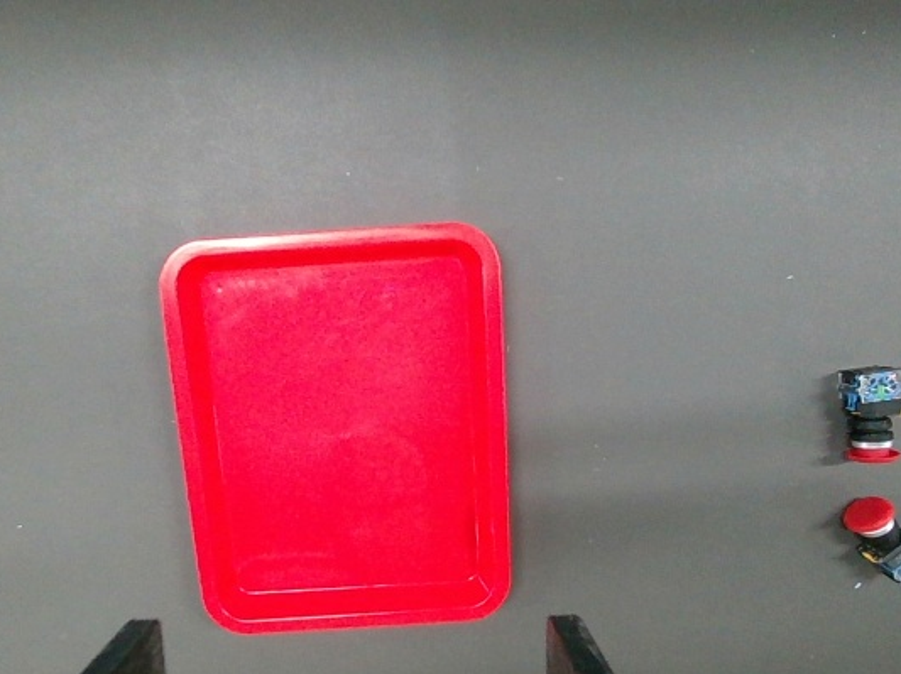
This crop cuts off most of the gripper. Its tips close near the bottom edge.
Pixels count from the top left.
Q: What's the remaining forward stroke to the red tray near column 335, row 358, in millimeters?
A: Close to 388 mm.
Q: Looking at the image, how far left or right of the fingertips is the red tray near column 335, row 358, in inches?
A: Roughly 1.7 in left for the red tray near column 335, row 358.
